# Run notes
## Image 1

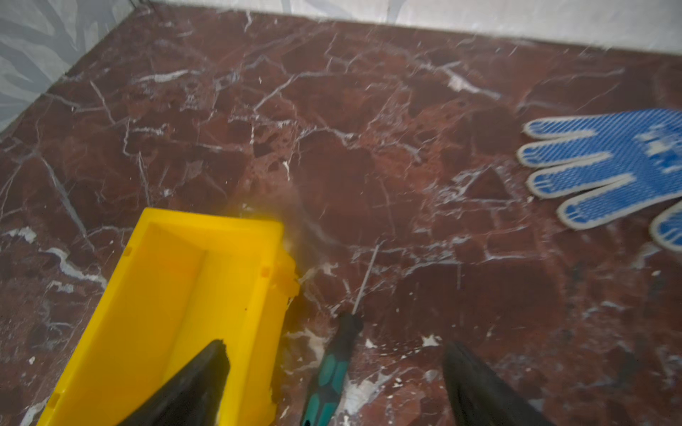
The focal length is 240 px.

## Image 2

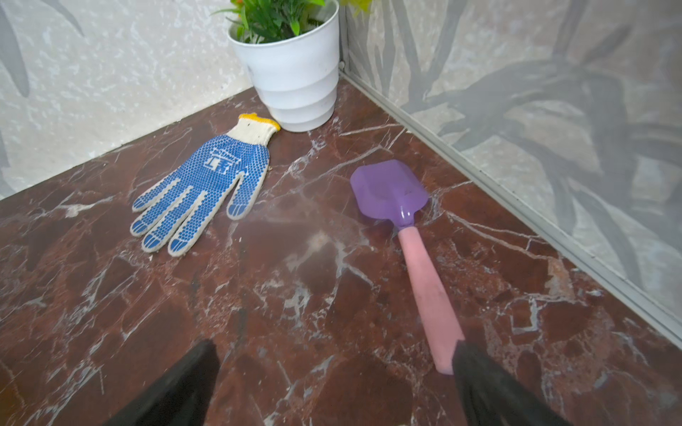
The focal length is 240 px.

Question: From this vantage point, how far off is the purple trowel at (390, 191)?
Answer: roughly 239 millimeters

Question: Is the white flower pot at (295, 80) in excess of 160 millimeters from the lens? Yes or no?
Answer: yes

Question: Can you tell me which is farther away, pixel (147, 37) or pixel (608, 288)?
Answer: pixel (147, 37)

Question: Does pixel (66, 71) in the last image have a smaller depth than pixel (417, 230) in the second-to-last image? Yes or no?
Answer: no

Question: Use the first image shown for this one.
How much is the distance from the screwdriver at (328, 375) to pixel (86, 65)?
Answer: roughly 653 millimeters

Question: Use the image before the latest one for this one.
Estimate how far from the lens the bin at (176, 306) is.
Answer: roughly 228 millimeters

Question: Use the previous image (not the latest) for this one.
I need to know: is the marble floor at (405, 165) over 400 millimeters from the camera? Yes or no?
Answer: no

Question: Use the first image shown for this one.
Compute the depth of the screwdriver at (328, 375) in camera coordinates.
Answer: roughly 179 millimeters

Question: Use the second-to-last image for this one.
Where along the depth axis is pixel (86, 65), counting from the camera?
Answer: roughly 448 millimeters

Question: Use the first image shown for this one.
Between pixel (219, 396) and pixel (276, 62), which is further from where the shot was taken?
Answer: pixel (276, 62)

